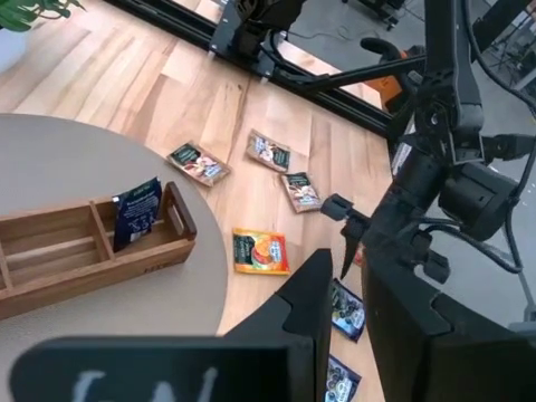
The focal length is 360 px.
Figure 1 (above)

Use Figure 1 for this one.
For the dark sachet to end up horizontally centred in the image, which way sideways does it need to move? Right.
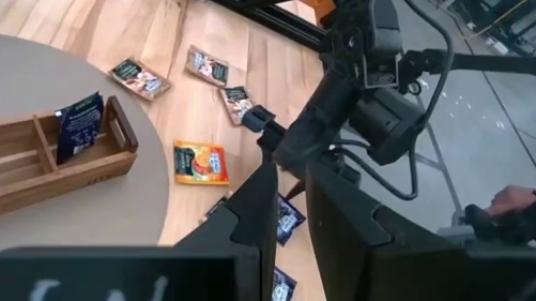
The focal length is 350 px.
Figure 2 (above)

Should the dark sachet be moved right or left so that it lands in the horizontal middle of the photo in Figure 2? Right.
